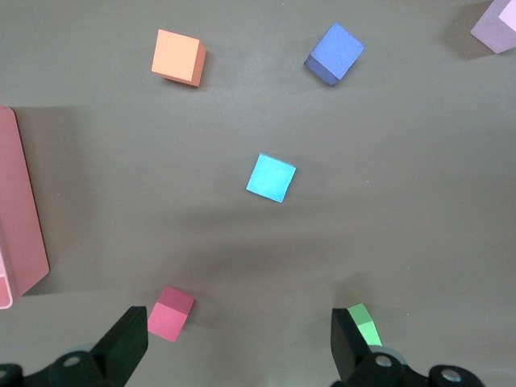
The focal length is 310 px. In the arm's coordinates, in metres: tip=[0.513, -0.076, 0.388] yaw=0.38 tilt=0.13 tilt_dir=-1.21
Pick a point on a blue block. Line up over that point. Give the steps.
Blue block: at (271, 177)
Where the gripper would land: (254, 189)
Offset right in the image ≈ 0.027 m
Offset up in the image ≈ 0.019 m
Image right, in the arm's axes = (cos(yaw), sin(yaw)) = (cos(0.38), sin(0.38)) = (0.929, 0.371)
Image up, in the arm's axes = (-sin(yaw), cos(yaw)) = (-0.371, 0.929)
Move = offset right * image right + offset up * image up = 0.027 * (0.929, 0.371) + 0.019 * (-0.371, 0.929) = (0.018, 0.028) m
Target = tip + move = (0.513, -0.076) + (0.018, 0.028) = (0.531, -0.048) m
Length of the move = sqrt(0.018^2 + 0.028^2) = 0.033 m
Lined up before the move (within 0.02 m)? 0.033 >= 0.02, so no
